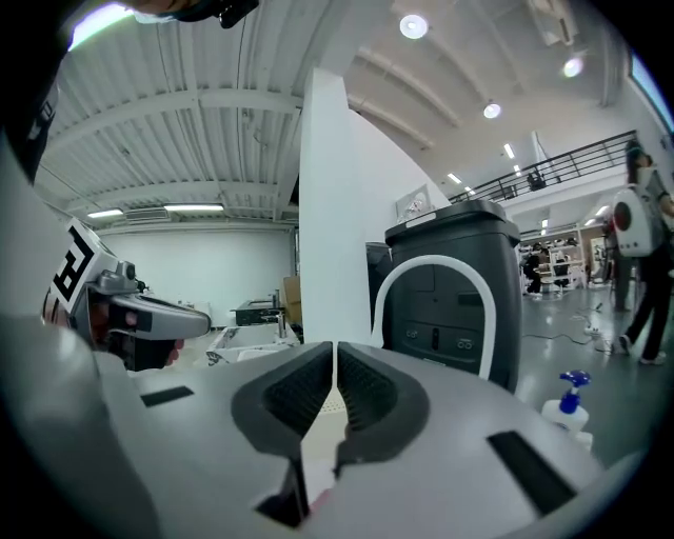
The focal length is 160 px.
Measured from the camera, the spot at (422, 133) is 4.016 meters away.
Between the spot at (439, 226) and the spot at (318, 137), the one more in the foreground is the spot at (439, 226).
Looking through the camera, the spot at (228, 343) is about 0.852 meters away.
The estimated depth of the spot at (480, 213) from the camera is 0.398 meters.
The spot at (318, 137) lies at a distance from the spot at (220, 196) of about 2.917 meters.
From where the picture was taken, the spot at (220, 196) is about 2.469 meters away.
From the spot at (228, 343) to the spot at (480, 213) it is 1.431 meters.
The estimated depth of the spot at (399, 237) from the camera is 0.677 meters.
